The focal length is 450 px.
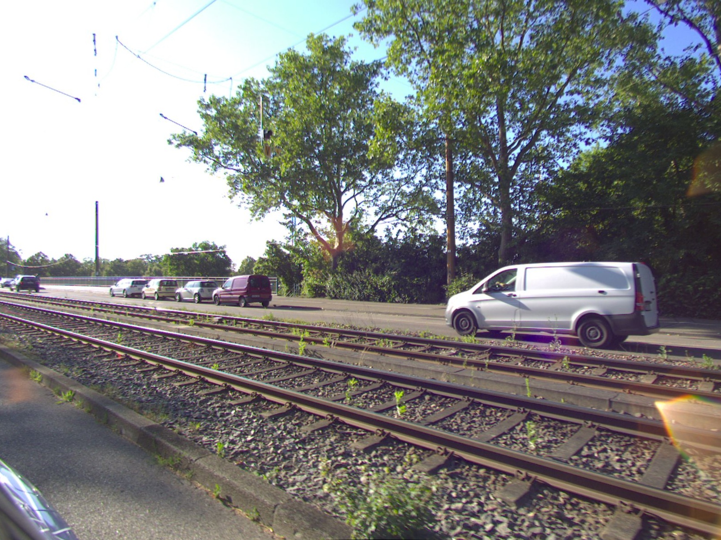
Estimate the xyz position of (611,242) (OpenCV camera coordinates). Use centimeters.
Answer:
(1034, -110, 1807)

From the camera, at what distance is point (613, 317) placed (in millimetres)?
9255

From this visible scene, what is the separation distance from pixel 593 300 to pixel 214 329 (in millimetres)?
9388

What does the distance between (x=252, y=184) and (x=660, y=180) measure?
19.2 m

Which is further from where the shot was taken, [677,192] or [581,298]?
[677,192]

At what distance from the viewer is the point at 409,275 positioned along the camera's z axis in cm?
2540

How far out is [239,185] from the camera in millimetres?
29299

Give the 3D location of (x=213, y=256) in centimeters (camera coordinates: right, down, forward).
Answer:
(-1752, -155, 5469)

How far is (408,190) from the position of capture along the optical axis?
3314cm

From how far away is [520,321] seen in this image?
10638 millimetres

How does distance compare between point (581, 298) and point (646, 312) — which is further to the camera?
point (581, 298)

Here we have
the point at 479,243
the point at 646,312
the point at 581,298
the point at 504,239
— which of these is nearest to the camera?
the point at 646,312

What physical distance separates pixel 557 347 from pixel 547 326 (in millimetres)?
558

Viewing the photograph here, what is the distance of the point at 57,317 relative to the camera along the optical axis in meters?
16.5

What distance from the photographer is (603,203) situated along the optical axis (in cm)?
1781

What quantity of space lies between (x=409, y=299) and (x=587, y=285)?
50.2 feet

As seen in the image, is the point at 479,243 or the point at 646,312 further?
the point at 479,243

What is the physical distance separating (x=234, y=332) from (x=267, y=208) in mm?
18171

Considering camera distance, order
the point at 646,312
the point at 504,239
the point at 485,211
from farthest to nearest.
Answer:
the point at 485,211
the point at 504,239
the point at 646,312

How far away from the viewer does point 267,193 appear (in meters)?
29.0

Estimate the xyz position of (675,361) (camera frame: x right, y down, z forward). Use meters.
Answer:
(5.25, 1.48, 7.25)

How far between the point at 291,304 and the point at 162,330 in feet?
50.4

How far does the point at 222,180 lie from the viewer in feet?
101
